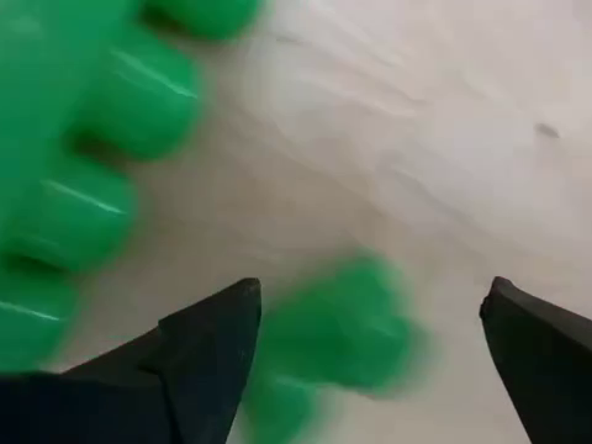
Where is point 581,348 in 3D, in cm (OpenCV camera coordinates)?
(4.9, 2.2, 6.4)

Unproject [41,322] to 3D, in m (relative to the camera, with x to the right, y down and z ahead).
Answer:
(-0.056, 0.022, 0.093)

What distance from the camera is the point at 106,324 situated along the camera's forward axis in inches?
4.98

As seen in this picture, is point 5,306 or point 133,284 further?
point 133,284

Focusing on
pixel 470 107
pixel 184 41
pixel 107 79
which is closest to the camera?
pixel 107 79

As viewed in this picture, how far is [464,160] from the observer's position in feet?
0.435

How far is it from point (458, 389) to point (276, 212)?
0.116 meters

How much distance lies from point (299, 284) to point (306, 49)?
73mm

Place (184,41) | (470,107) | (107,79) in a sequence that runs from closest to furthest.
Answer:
1. (107,79)
2. (184,41)
3. (470,107)

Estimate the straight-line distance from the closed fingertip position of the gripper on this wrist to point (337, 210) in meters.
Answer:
0.033

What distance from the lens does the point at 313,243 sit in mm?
131

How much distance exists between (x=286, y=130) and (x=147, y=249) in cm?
5.4

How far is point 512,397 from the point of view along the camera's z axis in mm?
86

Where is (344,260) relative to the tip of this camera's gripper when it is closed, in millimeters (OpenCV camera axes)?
(-5, -6, 28)

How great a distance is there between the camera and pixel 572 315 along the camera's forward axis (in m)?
0.077

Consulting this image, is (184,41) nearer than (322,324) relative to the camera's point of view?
Yes

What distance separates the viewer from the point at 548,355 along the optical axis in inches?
2.87

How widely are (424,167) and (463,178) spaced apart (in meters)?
0.016

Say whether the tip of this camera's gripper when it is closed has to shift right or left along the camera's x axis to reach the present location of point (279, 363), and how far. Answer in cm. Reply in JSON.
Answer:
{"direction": "left", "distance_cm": 2.7}

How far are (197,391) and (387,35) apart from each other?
0.344 feet

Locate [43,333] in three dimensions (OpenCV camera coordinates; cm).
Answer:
(-5.6, 2.5, 9.4)

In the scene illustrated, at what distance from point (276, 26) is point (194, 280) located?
78 millimetres

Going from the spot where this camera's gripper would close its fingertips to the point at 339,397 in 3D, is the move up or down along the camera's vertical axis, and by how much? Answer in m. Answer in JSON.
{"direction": "down", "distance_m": 0.050}

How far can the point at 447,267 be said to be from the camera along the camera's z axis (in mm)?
145

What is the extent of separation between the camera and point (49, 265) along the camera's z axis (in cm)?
9.7

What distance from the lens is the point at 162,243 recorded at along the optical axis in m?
0.122

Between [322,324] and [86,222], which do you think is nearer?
[86,222]
